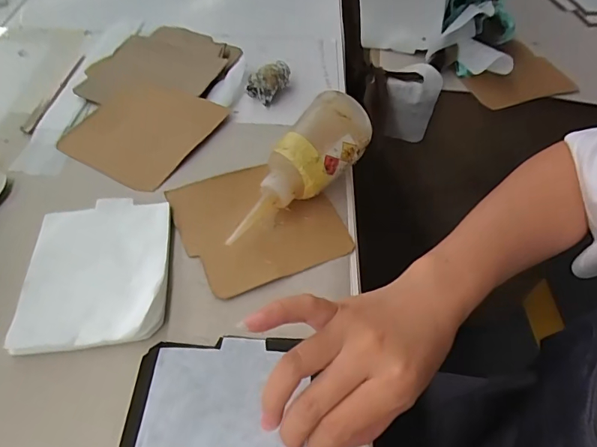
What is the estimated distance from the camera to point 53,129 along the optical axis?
0.446 metres

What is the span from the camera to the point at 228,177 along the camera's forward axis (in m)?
0.413

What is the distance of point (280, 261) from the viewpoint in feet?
1.169

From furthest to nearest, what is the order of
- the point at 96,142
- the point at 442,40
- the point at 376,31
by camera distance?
the point at 376,31 > the point at 442,40 > the point at 96,142

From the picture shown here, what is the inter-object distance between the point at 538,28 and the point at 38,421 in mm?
777

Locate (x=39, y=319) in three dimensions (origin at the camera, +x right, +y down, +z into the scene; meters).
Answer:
(-0.190, 0.071, 0.316)

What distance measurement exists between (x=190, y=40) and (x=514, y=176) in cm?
41.1

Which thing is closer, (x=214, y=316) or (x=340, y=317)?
(x=340, y=317)

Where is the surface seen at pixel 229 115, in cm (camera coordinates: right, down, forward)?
(-7.4, -11.6, 46.6)

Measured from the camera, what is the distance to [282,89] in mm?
485

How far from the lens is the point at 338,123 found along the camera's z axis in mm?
386

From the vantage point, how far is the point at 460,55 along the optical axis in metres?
0.556

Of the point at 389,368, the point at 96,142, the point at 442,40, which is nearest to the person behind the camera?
the point at 389,368

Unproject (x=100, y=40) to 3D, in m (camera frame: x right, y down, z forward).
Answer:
(-0.253, -0.234, 0.549)

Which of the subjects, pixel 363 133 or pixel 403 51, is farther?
pixel 403 51

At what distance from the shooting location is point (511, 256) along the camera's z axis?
1.106 feet

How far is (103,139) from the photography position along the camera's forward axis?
0.453 metres

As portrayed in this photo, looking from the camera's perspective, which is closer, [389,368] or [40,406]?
[389,368]

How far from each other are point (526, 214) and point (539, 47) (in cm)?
46.1

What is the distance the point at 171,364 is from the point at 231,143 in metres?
0.225

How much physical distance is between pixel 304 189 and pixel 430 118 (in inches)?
11.50

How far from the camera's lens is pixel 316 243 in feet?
1.216

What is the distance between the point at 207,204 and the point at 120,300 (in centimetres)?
11.4
